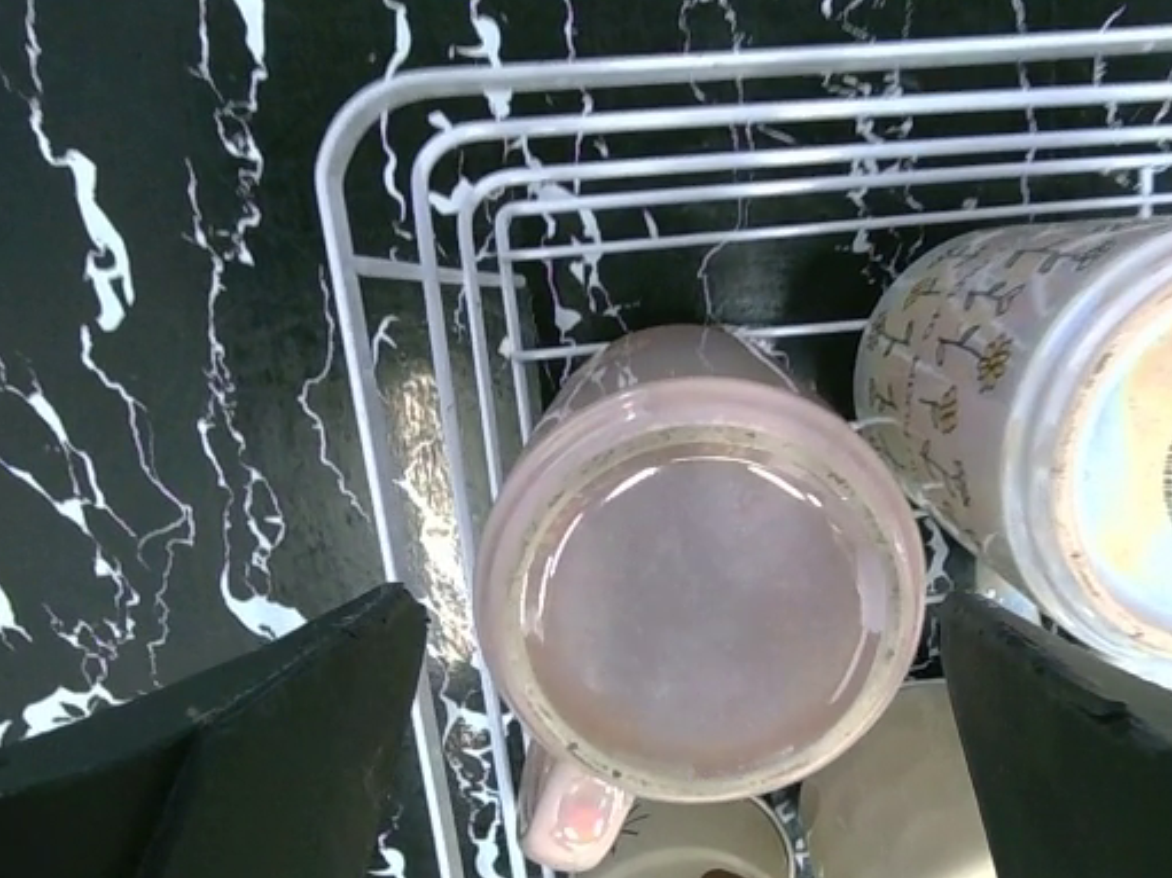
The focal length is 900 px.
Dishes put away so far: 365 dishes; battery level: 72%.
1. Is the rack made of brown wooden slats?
No, it's made of pale wire bars.
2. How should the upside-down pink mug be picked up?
Grip its sides gently and lift straight up.
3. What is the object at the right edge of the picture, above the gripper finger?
An upturned cup with a flower and bee pattern.
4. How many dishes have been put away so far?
So far, 365 dishes have been put away.
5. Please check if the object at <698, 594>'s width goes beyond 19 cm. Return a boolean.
False
